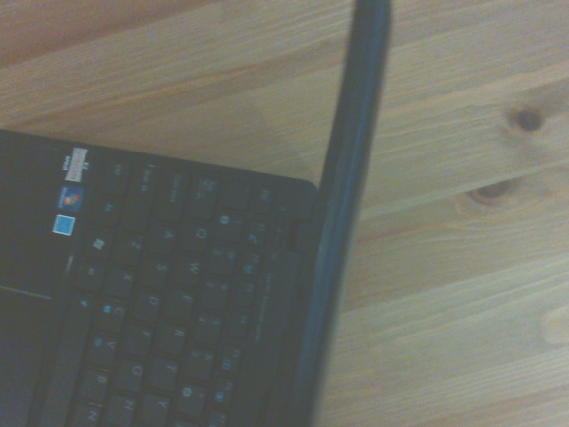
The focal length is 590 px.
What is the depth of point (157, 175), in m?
0.333
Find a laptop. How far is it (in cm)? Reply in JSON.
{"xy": [162, 290], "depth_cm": 32.2}
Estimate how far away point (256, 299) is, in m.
0.316
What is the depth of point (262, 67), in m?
0.358
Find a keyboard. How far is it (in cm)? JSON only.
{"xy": [179, 304], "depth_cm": 32.0}
